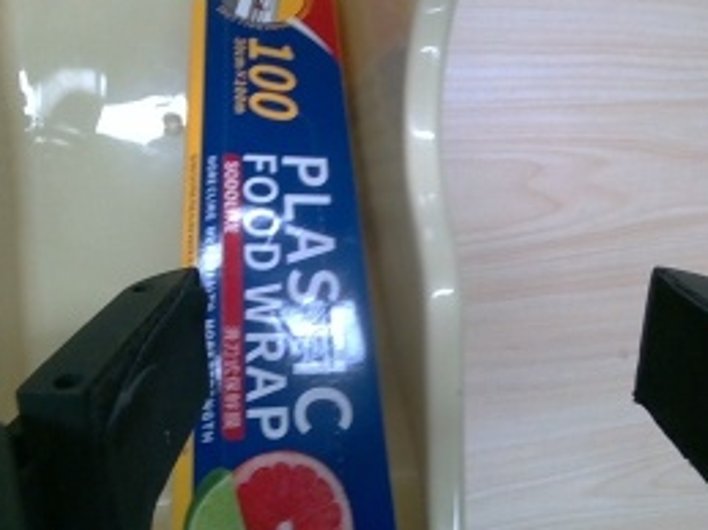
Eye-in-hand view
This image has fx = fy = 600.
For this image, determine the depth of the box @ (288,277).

It's roughly 16.3 cm from the lens.

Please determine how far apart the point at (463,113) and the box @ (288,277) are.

Roughly 17.7 cm.

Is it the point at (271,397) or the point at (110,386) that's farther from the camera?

That's the point at (271,397).

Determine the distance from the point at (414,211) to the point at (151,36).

Roughly 18.5 cm in a straight line.

